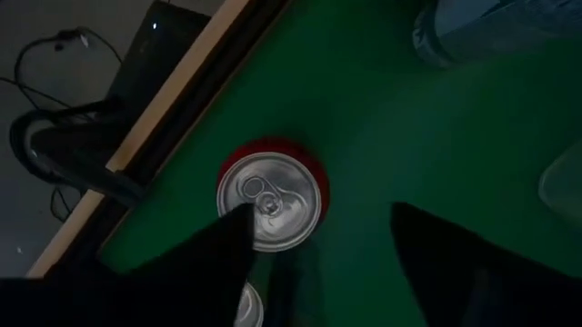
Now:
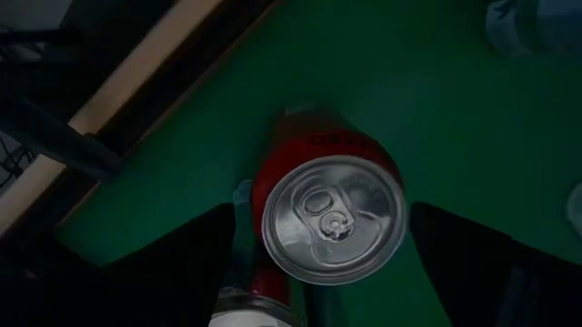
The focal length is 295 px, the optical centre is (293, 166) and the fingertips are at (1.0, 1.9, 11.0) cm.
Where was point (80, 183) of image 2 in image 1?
[115, 212]
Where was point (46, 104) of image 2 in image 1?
[91, 154]
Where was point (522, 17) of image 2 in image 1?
[431, 38]
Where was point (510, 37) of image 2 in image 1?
[432, 55]
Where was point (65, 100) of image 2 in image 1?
[104, 150]
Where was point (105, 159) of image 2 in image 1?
[131, 189]
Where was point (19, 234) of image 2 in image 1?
[72, 257]
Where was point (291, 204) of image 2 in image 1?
[237, 191]
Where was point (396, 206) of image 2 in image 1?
[312, 186]
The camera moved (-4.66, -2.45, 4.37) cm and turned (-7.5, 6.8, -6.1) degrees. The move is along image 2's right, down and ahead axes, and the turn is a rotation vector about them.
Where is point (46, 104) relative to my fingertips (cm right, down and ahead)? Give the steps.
In image 1: (91, 154)
Lens distortion: small
Without the rotation = (91, 154) rotated by (7.5, -6.8, 6.1) degrees = (35, 86)
Parallax in y = 86 - 104 = -18 px
Pixels from centre = 86 - 166 = -80 px
Depth = (focal length · move down - pixels from centre · move ahead) / parallax = (295 · (-2.45) - (-80) · 4.37) / (-18) = (-722.75 - (-349.6)) / (-18) = -373.15 / (-18) = 20.7 cm
Right of the camera ≈ -17.5 cm
Down from the camera ≈ -4.4 cm
Offset = (right, down, depth) - fingertips = (-17.5, -4.4, 20.7) - (1.0, 1.9, 11.0) = (-18.5, -6.3, 9.7) cm
Between the fingers? no
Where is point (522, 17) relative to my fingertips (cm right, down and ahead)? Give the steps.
In image 1: (431, 38)
Lens distortion: small
Without the rotation = (431, 38) rotated by (7.5, -6.8, 6.1) degrees = (412, 11)
Parallax in x = 412 - 522 = -110 px
Pixels from centre = 412 - 293 = 119 px
Depth = (focal length · move right - pixels from centre · move ahead) / parallax = (295 · (-4.66) - 119 · 4.37) / (-110) = (-1374.7 - 520.03) / (-110) = -1894.73 / (-110) = 17.2 cm
Right of the camera ≈ 13.6 cm
Down from the camera ≈ -8.8 cm
Offset = (right, down, depth) - fingertips = (13.6, -8.8, 17.2) - (1.0, 1.9, 11.0) = (12.6, -10.7, 6.2) cm
Between the fingers? no
